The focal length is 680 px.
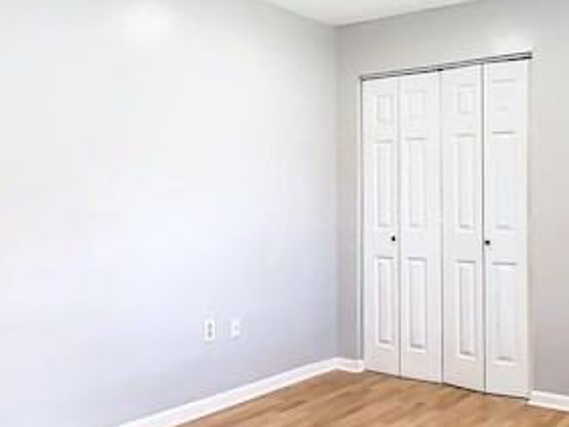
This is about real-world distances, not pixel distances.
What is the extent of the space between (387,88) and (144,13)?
189 cm

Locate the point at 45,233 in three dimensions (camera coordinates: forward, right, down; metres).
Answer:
(3.29, -1.13, 0.09)

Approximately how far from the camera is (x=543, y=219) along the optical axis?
13.5 ft

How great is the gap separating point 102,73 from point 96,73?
4 cm

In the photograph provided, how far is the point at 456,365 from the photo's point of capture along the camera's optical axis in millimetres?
4543

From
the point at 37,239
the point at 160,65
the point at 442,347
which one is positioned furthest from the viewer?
the point at 442,347

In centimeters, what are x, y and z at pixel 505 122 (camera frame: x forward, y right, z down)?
(428, 142, -59)

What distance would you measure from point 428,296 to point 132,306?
81.4 inches

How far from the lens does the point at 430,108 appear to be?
4626 mm

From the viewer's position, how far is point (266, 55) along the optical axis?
453cm

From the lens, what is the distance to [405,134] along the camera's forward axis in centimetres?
476

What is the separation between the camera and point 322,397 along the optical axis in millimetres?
4366

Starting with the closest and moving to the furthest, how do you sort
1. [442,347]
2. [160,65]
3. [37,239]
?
1. [37,239]
2. [160,65]
3. [442,347]

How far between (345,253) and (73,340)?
2.27 metres

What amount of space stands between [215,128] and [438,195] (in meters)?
1.59

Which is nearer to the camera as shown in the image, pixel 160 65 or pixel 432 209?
pixel 160 65

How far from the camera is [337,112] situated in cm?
509

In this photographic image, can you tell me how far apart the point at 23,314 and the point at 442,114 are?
290cm

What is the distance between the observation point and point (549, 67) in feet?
13.3

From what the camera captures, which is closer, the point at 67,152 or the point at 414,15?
the point at 67,152

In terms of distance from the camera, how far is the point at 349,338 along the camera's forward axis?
5057mm

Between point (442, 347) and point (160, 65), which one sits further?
point (442, 347)

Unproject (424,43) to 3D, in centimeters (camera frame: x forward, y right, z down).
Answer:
(460, 96, -117)
